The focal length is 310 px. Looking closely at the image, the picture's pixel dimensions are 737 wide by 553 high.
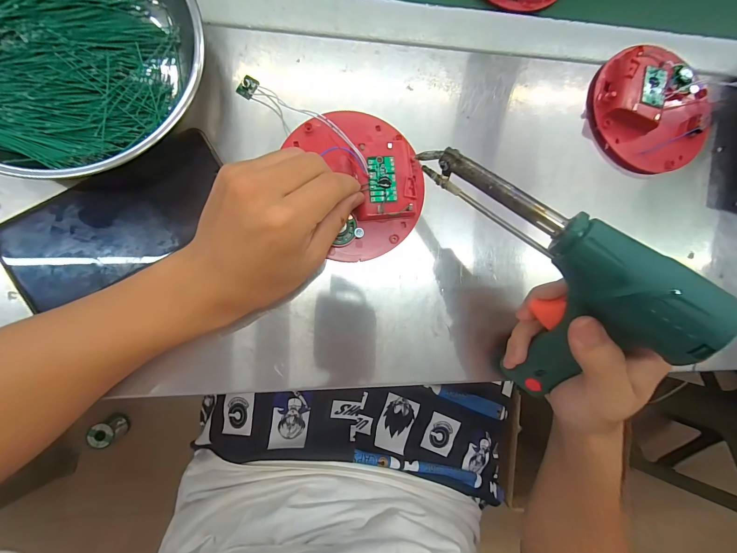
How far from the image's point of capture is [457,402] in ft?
1.286

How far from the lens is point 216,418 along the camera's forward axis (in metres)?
0.355

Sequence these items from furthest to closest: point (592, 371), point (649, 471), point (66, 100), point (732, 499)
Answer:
1. point (649, 471)
2. point (732, 499)
3. point (66, 100)
4. point (592, 371)

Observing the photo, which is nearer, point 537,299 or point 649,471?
point 537,299

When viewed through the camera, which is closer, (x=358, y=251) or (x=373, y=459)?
(x=358, y=251)

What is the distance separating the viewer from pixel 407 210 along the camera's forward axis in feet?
0.803

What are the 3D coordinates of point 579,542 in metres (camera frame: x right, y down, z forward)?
(0.184, 0.233, 0.271)

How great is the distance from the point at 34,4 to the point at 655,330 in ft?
1.525

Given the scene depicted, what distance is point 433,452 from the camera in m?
0.383

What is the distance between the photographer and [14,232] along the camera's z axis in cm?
21.8

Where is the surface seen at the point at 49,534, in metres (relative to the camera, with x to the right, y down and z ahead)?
(-0.879, 0.709, 0.852)

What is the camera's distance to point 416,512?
32.3 cm

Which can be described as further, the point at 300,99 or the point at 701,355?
the point at 300,99

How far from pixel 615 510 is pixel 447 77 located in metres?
0.397

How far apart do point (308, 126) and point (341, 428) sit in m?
0.321

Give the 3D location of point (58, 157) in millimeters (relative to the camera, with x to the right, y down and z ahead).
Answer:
(-213, -82, 213)

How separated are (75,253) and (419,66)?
31.1 centimetres

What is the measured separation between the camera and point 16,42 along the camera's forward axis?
0.731 ft

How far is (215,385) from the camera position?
0.910 ft

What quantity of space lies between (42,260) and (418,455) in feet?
1.329

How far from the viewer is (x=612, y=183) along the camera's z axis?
1.641 ft

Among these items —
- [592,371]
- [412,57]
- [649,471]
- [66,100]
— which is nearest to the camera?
[592,371]

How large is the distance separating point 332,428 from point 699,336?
0.329 meters
